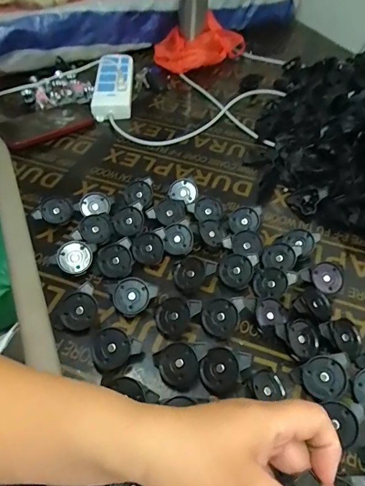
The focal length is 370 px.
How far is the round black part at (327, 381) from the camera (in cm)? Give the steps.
Edge pixels: (301, 378), (347, 378)
Physical span ~ 4.9 cm
Apparent span = 347 - 301 = 46 px
Distance = focal length * physical span / apparent span = 370 * 4.9 / 46 = 39.4 cm
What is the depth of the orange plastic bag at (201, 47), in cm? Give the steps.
Edge pixels: (164, 68), (237, 32)
Physical span ~ 20.1 cm
Apparent span = sqrt((237 - 164)**2 + (68 - 32)**2) = 81 px
Distance = focal length * physical span / apparent span = 370 * 20.1 / 81 = 91.8 cm
